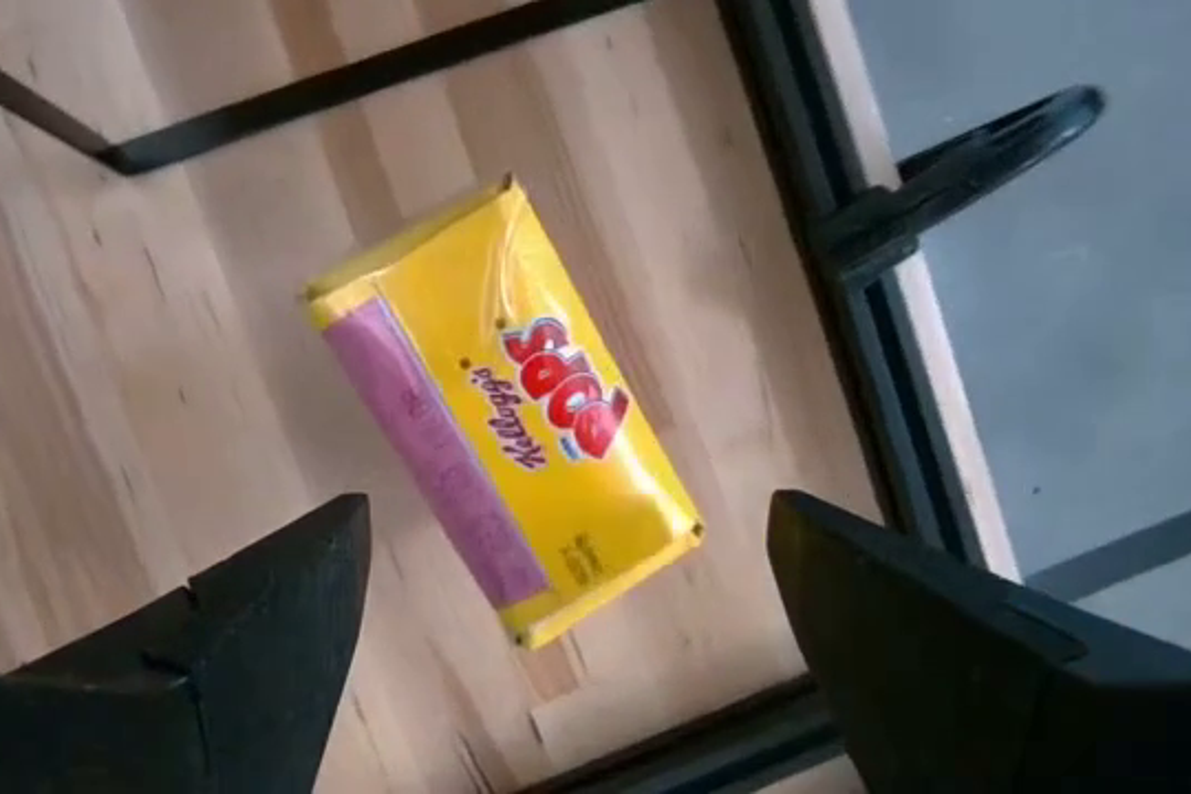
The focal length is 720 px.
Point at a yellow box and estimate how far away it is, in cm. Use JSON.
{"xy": [448, 316], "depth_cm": 11.4}
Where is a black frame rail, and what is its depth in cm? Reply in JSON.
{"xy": [768, 737], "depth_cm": 23.9}
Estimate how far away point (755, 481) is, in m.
0.251
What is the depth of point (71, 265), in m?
0.228
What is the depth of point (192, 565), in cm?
23.6
